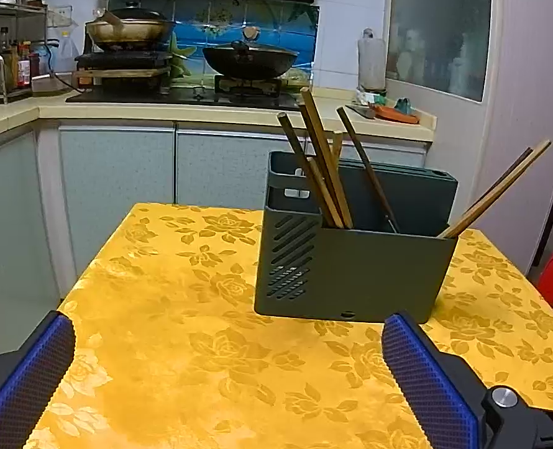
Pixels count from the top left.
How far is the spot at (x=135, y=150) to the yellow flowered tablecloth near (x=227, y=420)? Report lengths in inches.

35.6 in

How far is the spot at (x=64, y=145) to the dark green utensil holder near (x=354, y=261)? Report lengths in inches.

38.3 in

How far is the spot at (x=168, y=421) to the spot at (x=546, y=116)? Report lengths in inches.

40.9 in

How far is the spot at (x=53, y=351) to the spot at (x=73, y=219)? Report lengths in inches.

46.2 in

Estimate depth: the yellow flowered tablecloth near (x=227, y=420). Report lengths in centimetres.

28.1 cm

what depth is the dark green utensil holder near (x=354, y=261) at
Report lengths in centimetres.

38.2 cm

